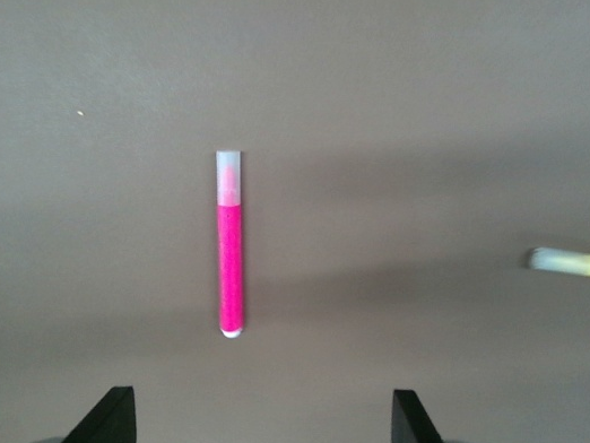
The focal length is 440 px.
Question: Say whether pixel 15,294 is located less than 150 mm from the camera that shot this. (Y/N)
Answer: N

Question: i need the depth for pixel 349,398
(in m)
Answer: about 0.336 m

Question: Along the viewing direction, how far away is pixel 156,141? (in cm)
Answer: about 29.2 cm

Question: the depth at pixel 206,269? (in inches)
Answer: about 12.3 in

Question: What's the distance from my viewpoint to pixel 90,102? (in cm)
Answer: about 28.7 cm

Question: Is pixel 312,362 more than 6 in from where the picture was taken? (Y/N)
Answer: Y

